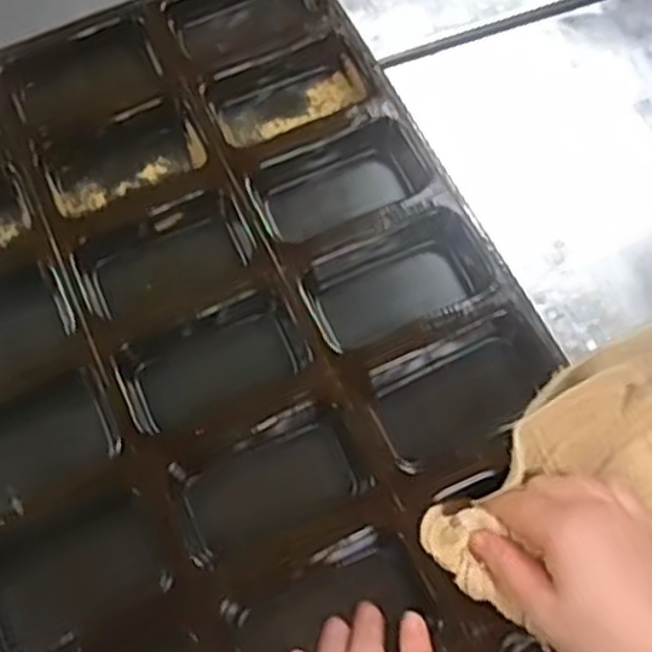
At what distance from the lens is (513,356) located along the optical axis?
54.4cm

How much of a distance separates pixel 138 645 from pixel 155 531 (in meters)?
0.067

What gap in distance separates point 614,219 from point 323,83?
0.249 m

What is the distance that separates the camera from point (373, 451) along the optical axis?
1.688 feet

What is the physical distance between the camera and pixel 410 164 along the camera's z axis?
0.600 m

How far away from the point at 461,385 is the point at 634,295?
0.189 metres

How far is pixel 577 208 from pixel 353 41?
21.8 centimetres

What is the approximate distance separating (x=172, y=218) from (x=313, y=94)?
14.8 cm

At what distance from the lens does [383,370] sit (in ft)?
1.759

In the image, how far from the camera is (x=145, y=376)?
0.545 meters

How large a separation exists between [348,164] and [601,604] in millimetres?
343

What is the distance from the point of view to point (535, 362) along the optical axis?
537 mm

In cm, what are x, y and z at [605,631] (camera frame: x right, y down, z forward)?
(13.1, 14.3, 41.7)

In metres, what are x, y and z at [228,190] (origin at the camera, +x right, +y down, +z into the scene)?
(-0.067, -0.094, 0.575)

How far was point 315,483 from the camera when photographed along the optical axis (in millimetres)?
515

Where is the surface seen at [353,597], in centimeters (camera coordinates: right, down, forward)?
(1.5, 15.6, 50.0)

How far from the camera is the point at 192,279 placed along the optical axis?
58.1cm

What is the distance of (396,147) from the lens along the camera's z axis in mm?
599
